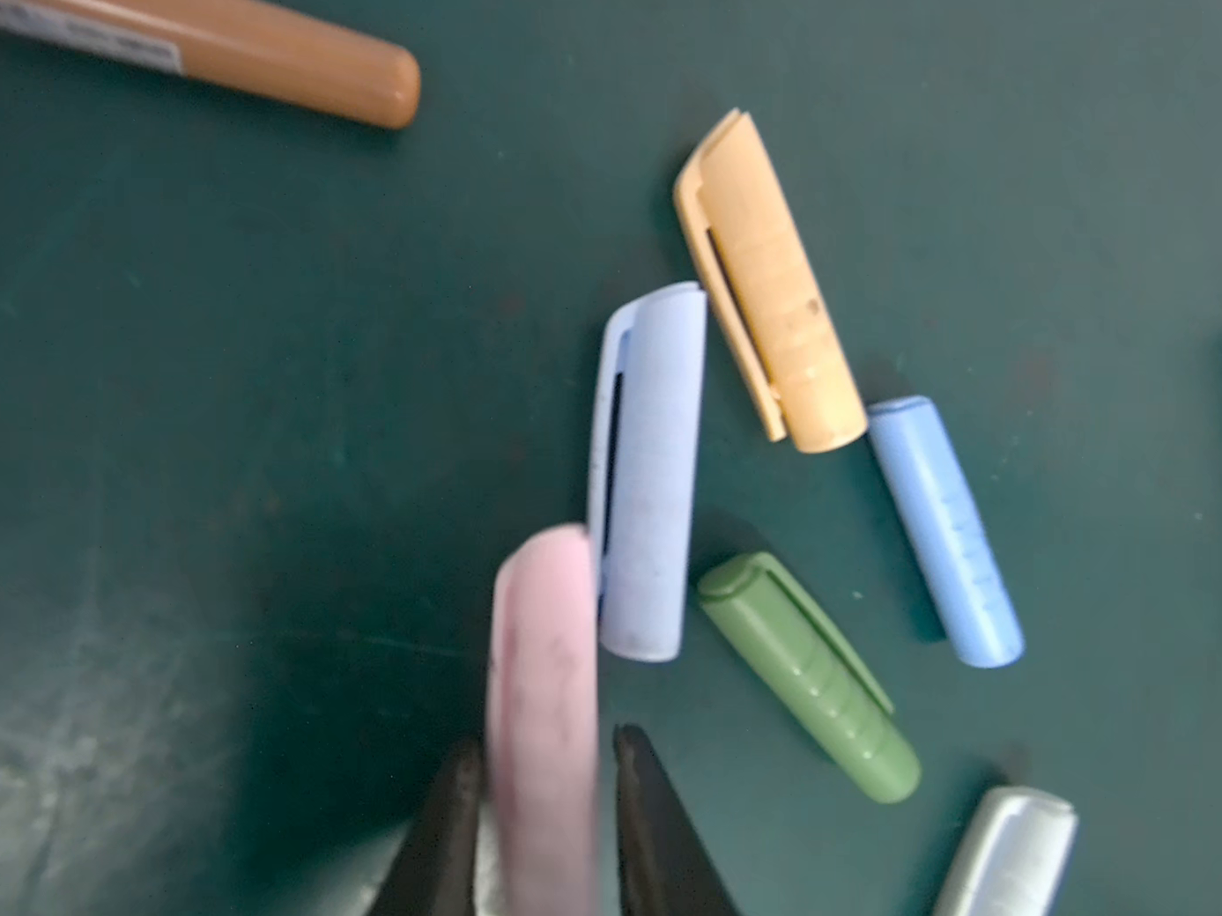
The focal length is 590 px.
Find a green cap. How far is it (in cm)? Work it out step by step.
Position in the image: (786, 638)
Opposite edges: (723, 563), (914, 788)
Size in pixels = √((914 − 723)² + (788 − 563)²) = 295 px
Physical size ≈ 5.8 cm
Depth = focal length × physical size ÷ size in pixels = 590 × 5.8 ÷ 295 = 11.6 cm
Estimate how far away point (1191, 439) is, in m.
0.16
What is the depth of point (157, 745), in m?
0.08
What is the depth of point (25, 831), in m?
0.08
